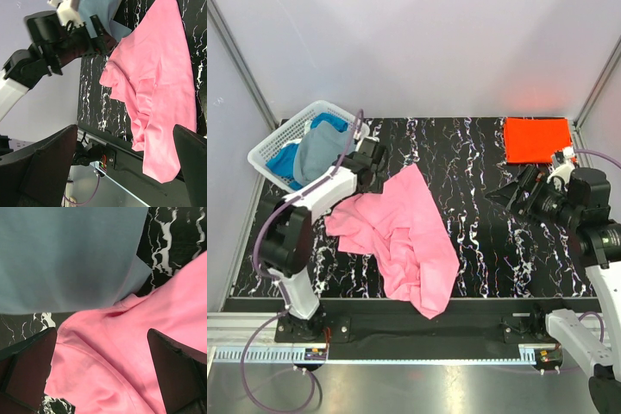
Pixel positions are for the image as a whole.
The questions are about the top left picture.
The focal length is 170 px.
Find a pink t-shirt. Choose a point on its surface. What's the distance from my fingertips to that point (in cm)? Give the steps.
Where the fingertips would meet: pixel (124, 127), depth ~ 14.9 cm
Pink t-shirt: pixel (159, 77), depth ~ 47.7 cm
Forward = object depth - fingertip depth = 47.7 - 14.9 = 32.8 cm
Right of the fingertips ~ 9.5 cm
Down from the fingertips ~ -9.7 cm
Straight-line distance = sqrt(forward**2 + right**2 + down**2) = sqrt(32.8**2 + 9.5**2 + (-9.7)**2) = 35.5 cm
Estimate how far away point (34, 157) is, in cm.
8.0
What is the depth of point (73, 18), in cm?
40.9
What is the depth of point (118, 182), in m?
0.61
